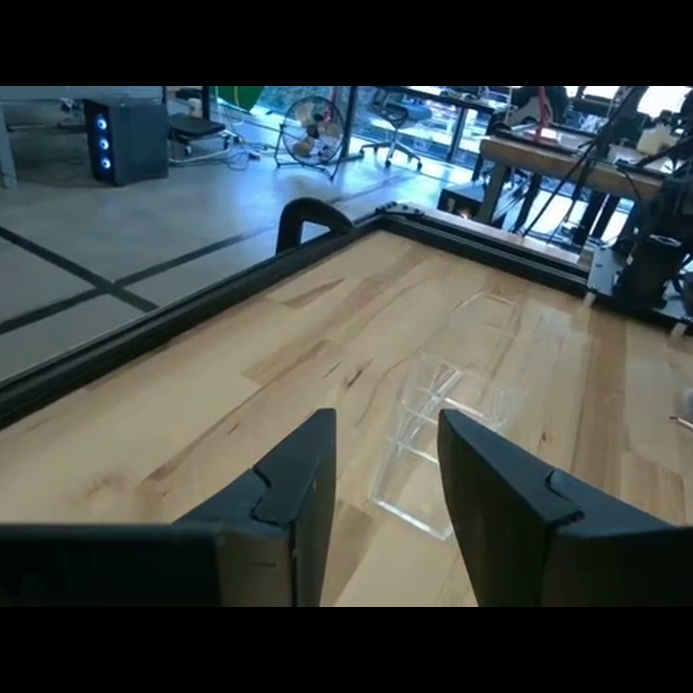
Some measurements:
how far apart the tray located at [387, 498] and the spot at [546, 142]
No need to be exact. 1.9 metres.
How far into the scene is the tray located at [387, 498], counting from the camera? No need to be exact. 0.3 metres.
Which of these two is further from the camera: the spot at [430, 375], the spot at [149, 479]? The spot at [430, 375].
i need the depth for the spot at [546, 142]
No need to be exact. 1.8 metres.
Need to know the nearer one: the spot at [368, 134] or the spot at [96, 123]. The spot at [96, 123].
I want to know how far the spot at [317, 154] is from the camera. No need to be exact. 4.1 metres.
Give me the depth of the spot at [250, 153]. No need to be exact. 4.1 metres.
